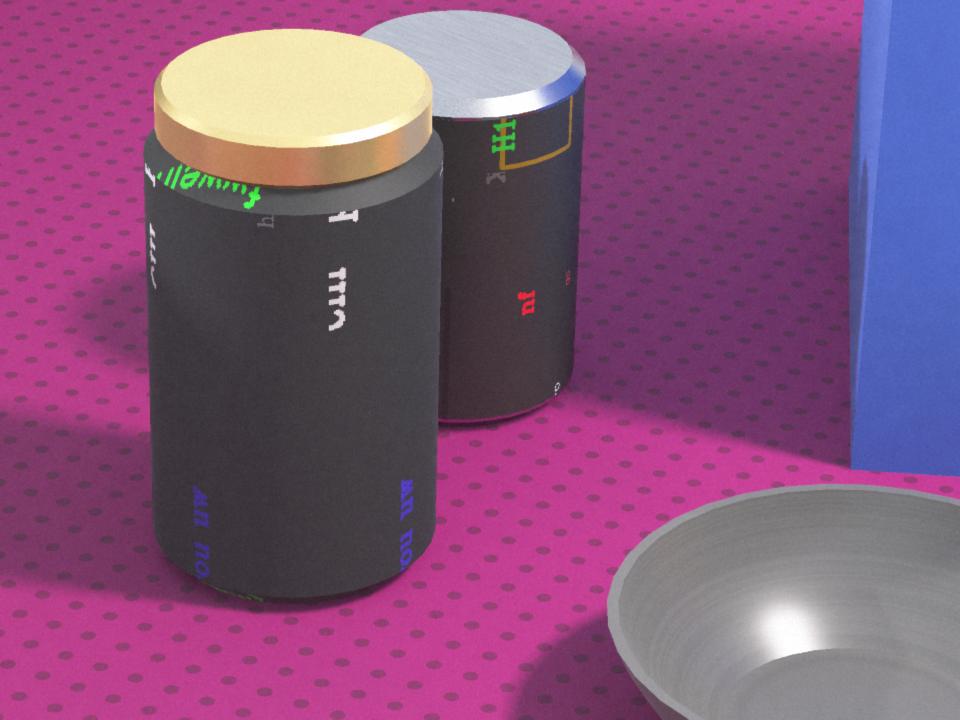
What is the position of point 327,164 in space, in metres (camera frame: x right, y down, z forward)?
(-0.040, -0.051, 0.891)

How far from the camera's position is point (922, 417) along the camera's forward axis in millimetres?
1019

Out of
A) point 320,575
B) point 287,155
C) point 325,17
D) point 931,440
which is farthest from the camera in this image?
point 325,17

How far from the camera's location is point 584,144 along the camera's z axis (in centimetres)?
122.8

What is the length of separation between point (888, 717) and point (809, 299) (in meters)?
0.25

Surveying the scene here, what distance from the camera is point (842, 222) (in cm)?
117.7

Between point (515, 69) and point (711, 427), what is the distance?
0.421ft

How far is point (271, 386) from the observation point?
0.92 meters

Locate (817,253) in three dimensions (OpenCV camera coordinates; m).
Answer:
(0.114, -0.036, 1.156)

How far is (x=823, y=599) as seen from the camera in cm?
94.2

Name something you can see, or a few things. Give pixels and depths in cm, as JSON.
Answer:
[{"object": "jar", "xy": [293, 313], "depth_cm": 90.7}]

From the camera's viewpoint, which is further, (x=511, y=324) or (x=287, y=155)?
(x=511, y=324)

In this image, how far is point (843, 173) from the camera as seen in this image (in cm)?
121.2

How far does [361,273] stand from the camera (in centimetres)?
90.7

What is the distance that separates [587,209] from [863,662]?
0.957 ft

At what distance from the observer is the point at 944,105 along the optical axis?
97.1cm

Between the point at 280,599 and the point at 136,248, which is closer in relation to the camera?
the point at 280,599

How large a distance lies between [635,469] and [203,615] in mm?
150
